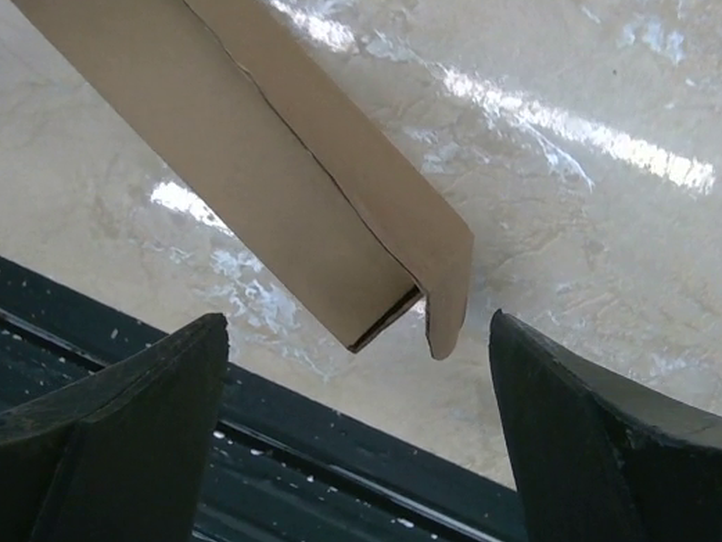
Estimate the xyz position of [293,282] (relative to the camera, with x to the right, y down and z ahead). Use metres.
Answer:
(-0.024, 0.004, 0.190)

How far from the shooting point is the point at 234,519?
31.1cm

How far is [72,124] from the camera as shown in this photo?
29.5 centimetres

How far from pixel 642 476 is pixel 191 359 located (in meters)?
0.088

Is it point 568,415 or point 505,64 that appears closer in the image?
point 568,415

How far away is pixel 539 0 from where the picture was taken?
0.243 meters

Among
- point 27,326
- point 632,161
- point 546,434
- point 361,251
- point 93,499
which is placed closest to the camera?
point 93,499

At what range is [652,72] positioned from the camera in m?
0.240

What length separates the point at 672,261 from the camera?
252mm

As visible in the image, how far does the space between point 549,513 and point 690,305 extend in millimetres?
194

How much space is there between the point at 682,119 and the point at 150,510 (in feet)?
0.843

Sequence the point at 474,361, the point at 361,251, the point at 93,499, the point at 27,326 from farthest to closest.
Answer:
the point at 27,326 → the point at 474,361 → the point at 361,251 → the point at 93,499

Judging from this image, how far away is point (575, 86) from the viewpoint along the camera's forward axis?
247 millimetres

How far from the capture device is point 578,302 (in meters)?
0.263

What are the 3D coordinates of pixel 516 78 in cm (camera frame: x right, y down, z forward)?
(7.2, -9.0, 25.1)

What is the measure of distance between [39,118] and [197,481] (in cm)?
26.0

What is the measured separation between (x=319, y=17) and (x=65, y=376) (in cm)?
24.7

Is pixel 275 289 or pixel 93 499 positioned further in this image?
pixel 275 289

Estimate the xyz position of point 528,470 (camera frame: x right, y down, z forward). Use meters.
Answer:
(0.036, 0.042, 0.116)

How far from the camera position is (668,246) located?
0.251 metres

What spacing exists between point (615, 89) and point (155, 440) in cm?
23.9

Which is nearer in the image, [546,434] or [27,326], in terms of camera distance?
[546,434]

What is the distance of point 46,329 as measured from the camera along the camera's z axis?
322 mm
